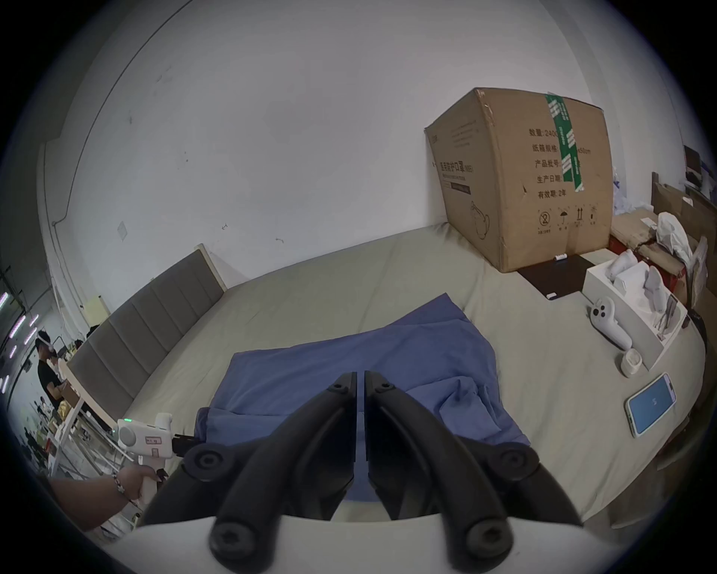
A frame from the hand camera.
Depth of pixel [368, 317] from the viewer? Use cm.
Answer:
54.6 centimeters.
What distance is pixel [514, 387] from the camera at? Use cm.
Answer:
25.4 centimeters.
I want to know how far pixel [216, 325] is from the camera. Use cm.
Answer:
84.6 centimeters.
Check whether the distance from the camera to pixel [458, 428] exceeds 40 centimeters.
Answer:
Nope.
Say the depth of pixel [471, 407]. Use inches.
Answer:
10.0 inches.
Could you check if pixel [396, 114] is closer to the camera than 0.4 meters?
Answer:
Nope.
